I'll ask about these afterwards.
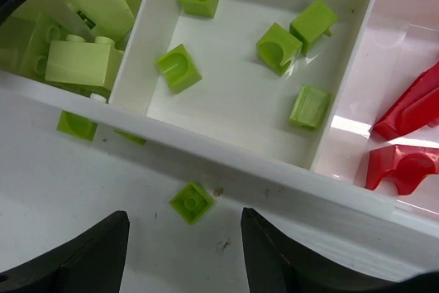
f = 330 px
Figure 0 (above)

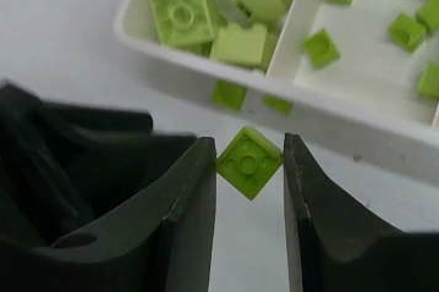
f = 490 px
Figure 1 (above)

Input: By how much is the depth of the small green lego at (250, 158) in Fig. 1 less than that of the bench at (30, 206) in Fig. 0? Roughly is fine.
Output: 49mm
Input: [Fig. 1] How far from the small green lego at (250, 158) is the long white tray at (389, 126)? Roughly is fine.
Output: 82mm
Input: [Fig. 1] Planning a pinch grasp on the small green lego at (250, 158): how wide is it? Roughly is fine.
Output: 16mm
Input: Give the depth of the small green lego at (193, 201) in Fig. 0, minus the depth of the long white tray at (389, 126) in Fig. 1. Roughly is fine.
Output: -43mm
